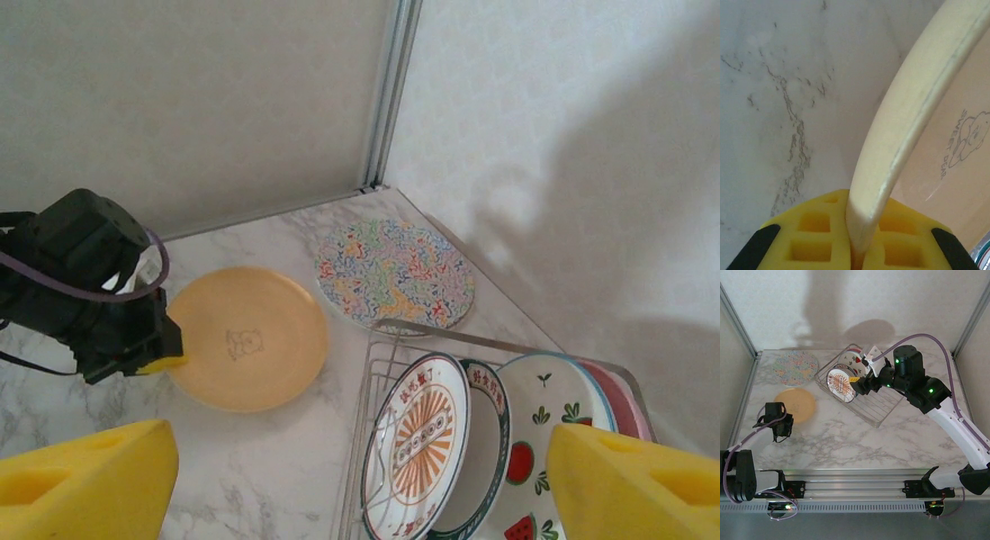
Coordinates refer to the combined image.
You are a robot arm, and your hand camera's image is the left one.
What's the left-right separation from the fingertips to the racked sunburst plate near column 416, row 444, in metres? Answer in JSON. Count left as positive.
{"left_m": -0.051}
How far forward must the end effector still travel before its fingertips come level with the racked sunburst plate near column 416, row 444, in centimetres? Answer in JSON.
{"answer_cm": 24.3}
